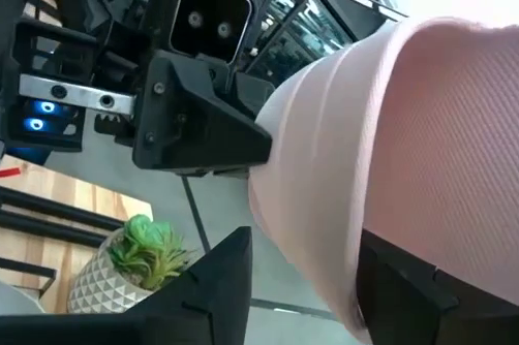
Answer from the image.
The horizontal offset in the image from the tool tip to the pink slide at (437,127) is 2 in to the right.
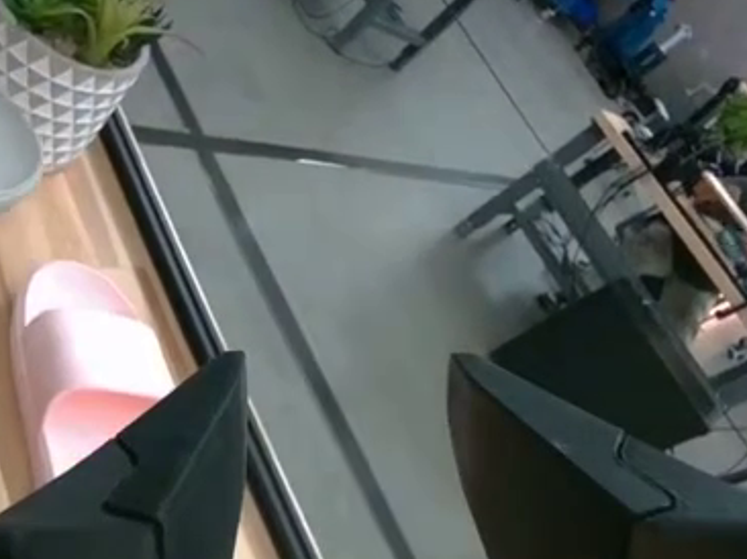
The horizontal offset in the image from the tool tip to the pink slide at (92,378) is 5 in to the left.
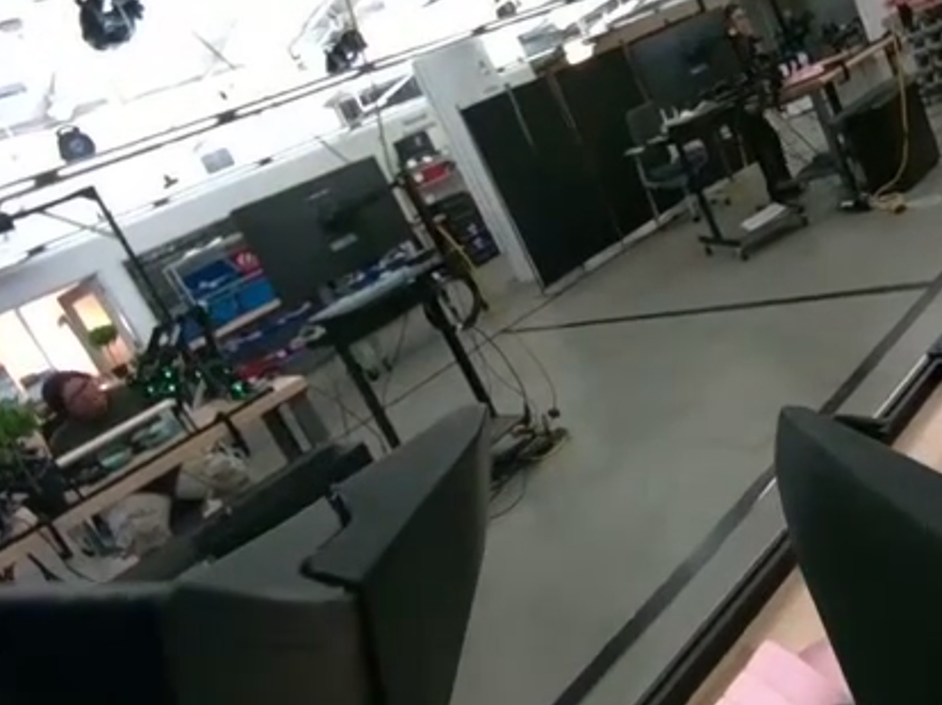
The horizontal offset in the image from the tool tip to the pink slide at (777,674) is 5 in to the right.
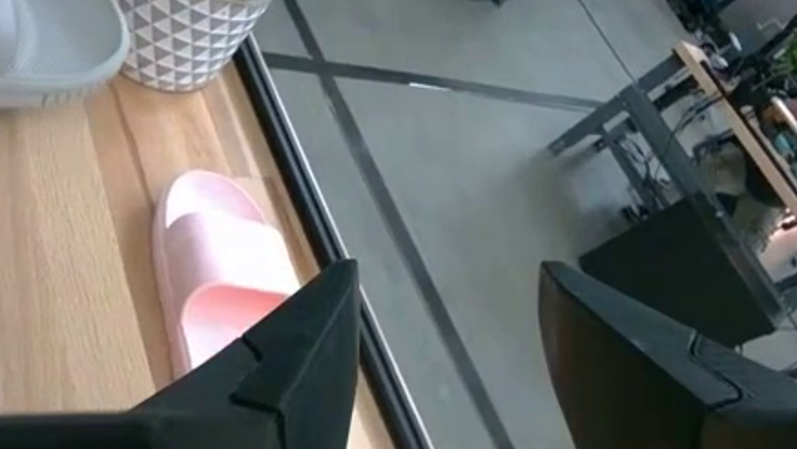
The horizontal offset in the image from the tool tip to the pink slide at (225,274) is 5 in to the left.
